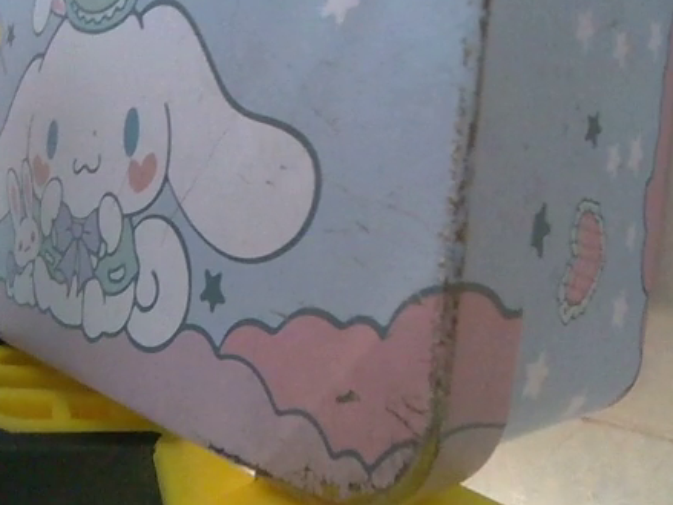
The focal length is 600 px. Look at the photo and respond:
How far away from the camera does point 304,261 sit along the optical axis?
0.236 feet

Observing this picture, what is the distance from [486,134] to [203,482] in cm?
8.8

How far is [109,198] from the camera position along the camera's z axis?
10.1cm

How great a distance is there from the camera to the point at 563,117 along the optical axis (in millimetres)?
73

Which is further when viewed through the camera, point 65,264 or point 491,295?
point 65,264

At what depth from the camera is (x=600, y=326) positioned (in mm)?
90

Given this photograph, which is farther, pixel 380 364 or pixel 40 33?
pixel 40 33

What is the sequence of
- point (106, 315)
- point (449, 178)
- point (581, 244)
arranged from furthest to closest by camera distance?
point (106, 315), point (581, 244), point (449, 178)

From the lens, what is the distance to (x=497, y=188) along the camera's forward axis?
0.211 ft

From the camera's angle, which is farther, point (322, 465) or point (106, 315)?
point (106, 315)

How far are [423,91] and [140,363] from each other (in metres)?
0.062

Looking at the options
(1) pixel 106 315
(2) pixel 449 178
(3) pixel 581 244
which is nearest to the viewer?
(2) pixel 449 178

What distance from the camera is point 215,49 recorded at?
0.273 feet

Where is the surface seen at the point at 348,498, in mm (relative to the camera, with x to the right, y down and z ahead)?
(1, 28, 69)

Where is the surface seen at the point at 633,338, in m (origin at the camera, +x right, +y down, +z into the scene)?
(0.053, 0.015, 0.105)

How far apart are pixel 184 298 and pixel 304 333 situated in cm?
2.3

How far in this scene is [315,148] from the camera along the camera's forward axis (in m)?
0.071

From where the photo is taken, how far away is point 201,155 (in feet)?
0.278

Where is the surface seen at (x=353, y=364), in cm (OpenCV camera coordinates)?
(0.2, 1.2, 6.7)

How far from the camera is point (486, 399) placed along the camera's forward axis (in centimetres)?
6.8

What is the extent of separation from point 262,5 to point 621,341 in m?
0.077

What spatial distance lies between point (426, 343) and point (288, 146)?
29 millimetres
